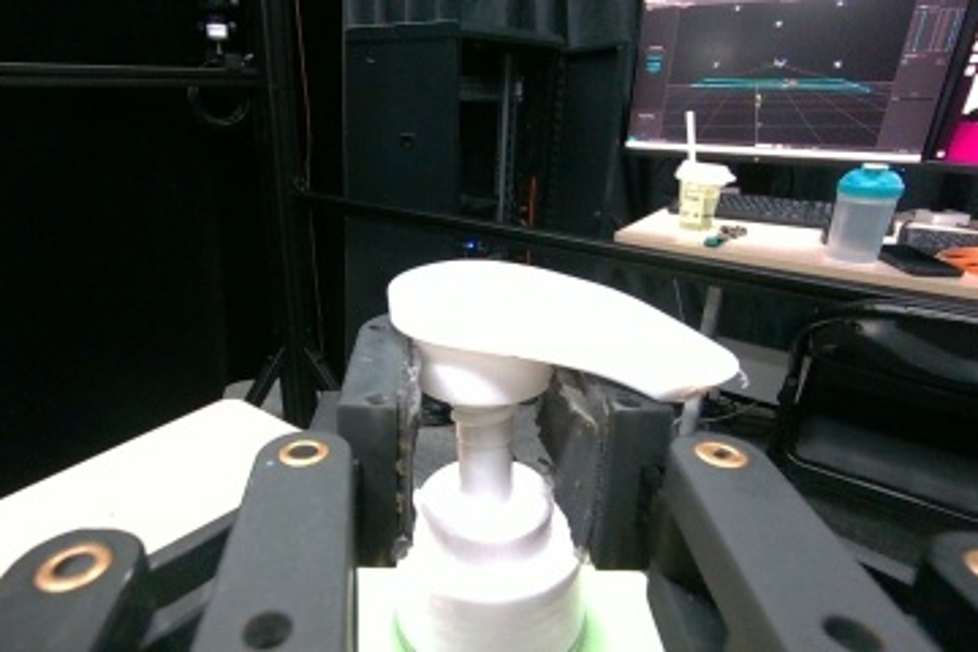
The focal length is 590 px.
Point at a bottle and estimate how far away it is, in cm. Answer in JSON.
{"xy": [870, 186], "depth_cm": 95.5}
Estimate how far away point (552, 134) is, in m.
2.018
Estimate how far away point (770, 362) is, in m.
1.489
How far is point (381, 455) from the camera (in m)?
0.077
